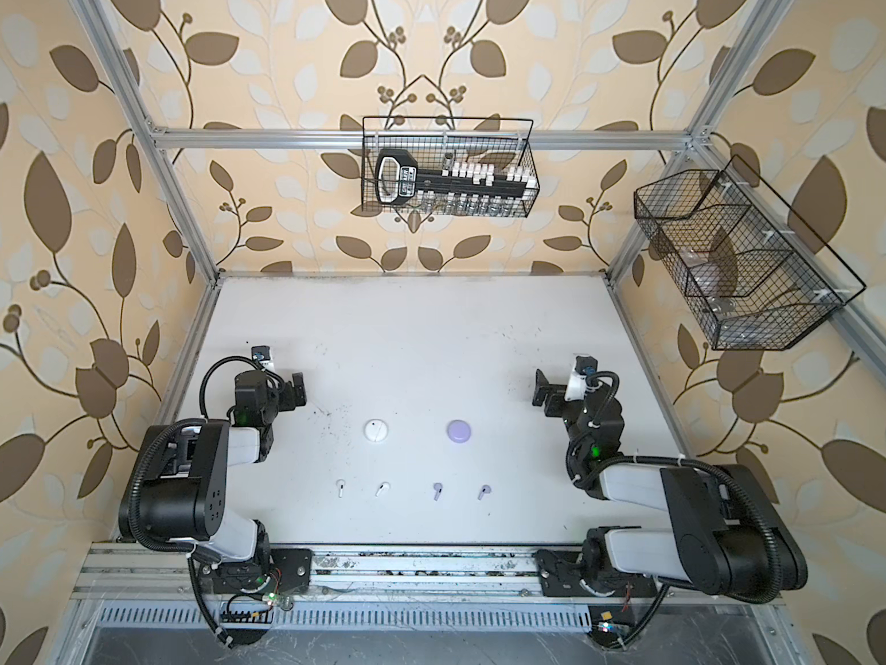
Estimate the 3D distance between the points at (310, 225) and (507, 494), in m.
0.804
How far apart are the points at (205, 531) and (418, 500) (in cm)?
48.5
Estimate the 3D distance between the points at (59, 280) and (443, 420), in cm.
76.9
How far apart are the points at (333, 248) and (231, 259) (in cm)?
30.6
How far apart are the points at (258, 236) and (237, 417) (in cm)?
58.0
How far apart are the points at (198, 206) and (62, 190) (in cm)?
39.0
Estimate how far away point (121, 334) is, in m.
0.868
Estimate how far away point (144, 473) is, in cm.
43.2
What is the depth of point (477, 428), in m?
0.916
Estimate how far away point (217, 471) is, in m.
0.485
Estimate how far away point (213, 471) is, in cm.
47.3
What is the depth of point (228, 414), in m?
0.744
